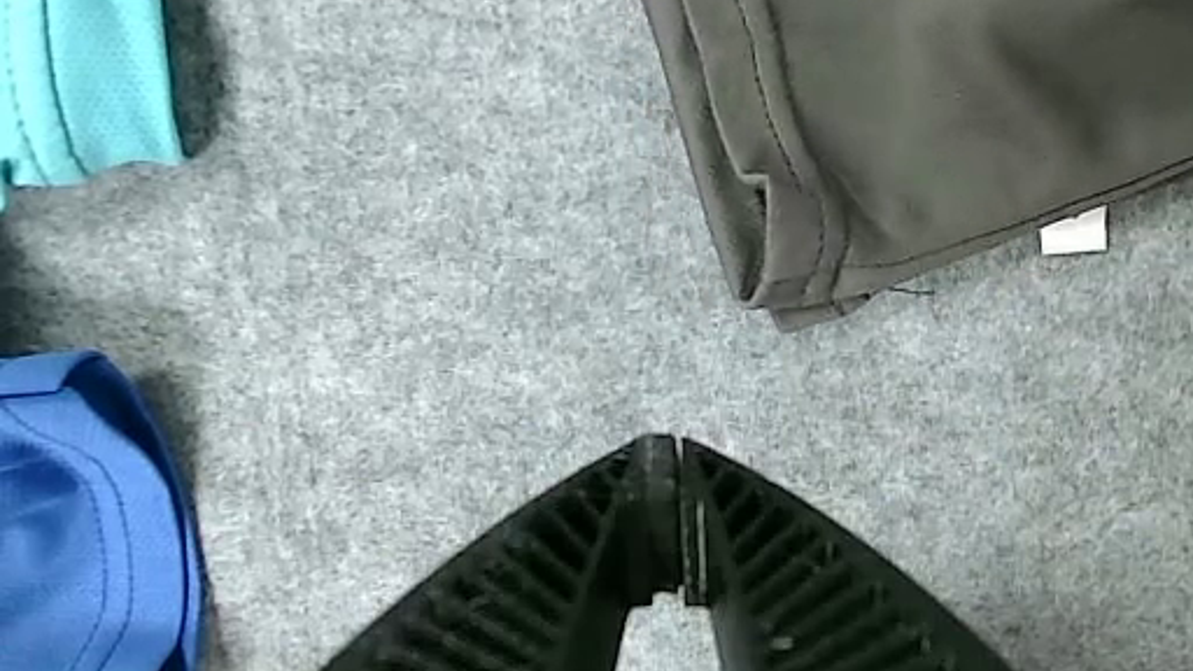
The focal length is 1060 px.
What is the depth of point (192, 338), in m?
0.231
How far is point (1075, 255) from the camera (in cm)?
22.4
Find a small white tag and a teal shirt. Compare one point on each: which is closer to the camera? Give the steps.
Small white tag: at (1084, 234), depth ≈ 22.2 cm
Teal shirt: at (85, 78), depth ≈ 20.1 cm
Compare the depths: 20.1 < 22.2
Closer to the camera: teal shirt
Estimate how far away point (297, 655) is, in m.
0.242
